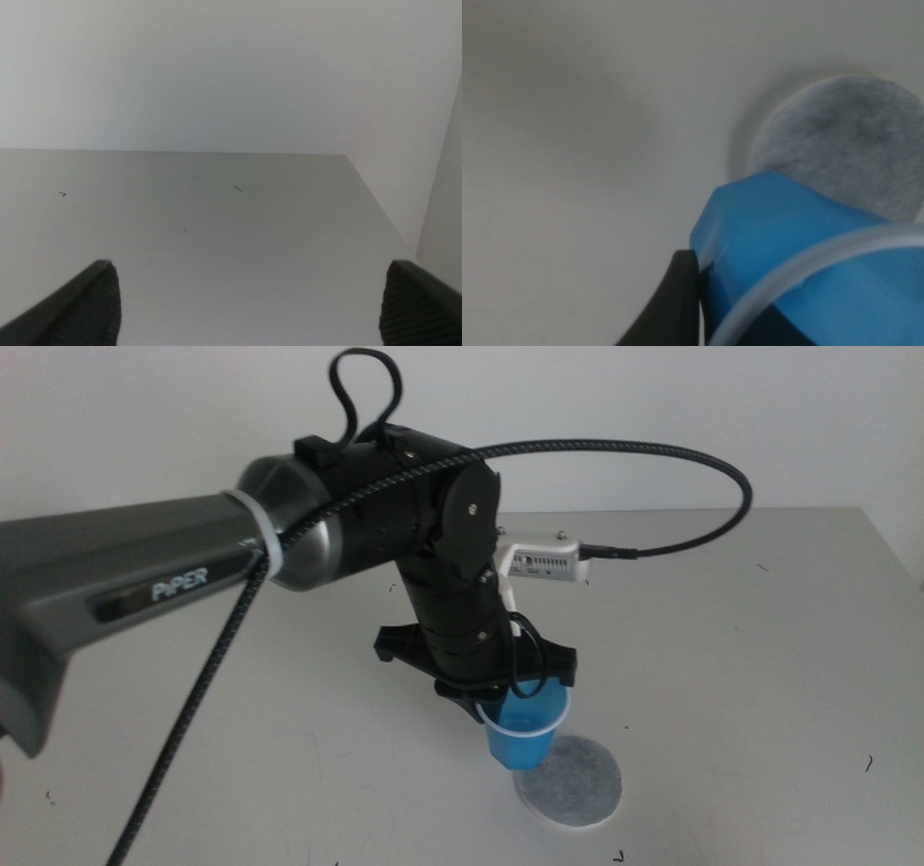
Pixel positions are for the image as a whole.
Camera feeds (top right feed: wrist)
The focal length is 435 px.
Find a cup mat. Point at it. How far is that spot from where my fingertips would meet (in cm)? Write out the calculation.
Where the fingertips would meet: pixel (712, 279), depth ≈ 11.9 cm
Cup mat: pixel (848, 144), depth ≈ 20.8 cm
Ahead = object depth - fingertip depth = 20.8 - 11.9 = 8.9 cm
Right of the fingertips ≈ 6.8 cm
Down from the fingertips ≈ -4.3 cm
Total distance = √(ahead² + right² + down²) = √(8.9² + 6.8² + (-4.3)²) = 12.0 cm
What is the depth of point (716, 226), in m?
0.184
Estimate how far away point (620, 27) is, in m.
0.183
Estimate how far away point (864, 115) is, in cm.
20.7
